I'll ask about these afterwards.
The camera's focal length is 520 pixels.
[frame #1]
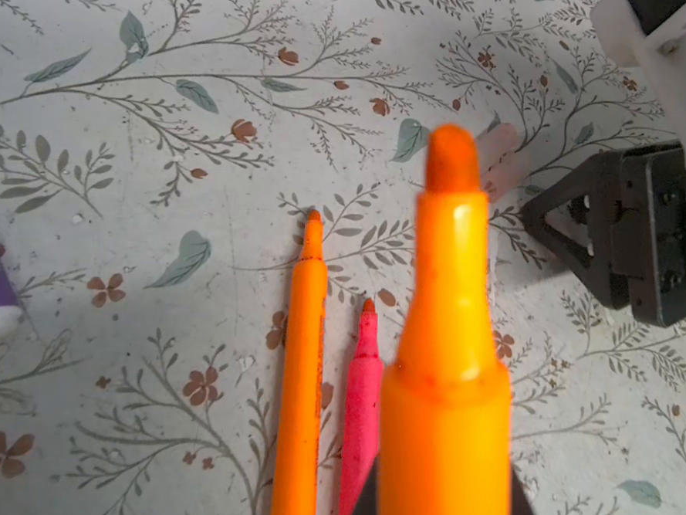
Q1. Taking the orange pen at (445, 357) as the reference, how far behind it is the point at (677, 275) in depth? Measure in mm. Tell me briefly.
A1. Around 136 mm, I think.

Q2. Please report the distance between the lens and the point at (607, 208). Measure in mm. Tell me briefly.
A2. Roughly 209 mm.

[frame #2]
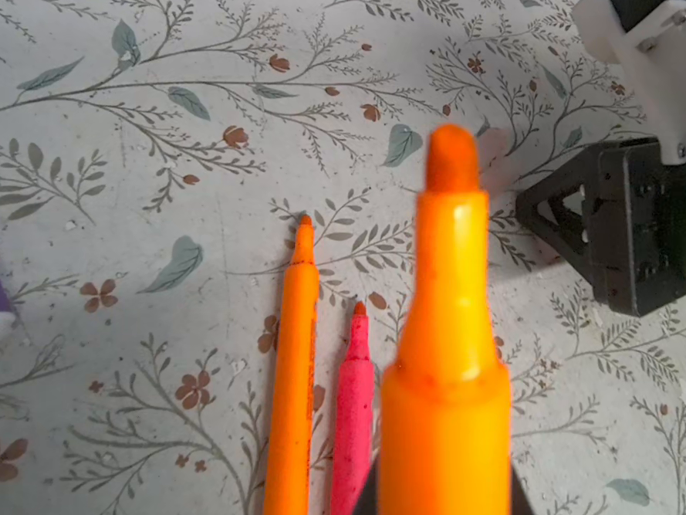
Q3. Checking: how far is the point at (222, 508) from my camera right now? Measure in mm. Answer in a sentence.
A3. The camera is 207 mm from the point at (222, 508).

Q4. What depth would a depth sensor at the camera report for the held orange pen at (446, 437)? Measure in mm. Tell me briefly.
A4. Looks like 59 mm.

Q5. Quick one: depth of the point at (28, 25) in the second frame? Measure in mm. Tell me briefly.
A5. Estimated at 252 mm.

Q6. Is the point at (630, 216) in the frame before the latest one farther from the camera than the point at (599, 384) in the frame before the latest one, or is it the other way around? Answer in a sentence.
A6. My answer is the point at (599, 384) in the frame before the latest one.

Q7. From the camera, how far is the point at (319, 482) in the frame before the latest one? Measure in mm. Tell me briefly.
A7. Looks like 215 mm.

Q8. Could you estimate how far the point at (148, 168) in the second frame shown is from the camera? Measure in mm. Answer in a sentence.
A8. The camera is 244 mm from the point at (148, 168) in the second frame shown.

